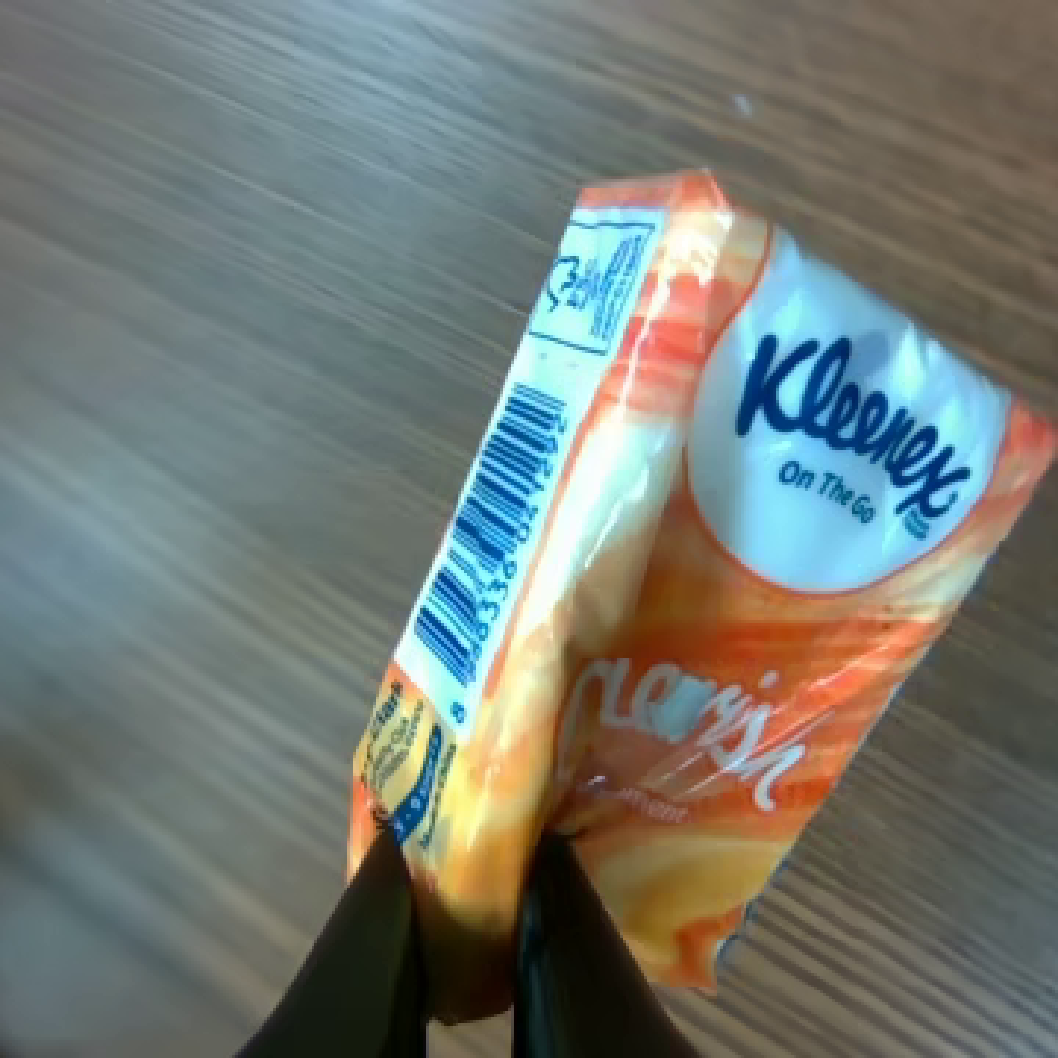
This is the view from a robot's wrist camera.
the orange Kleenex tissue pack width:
0.063 metres
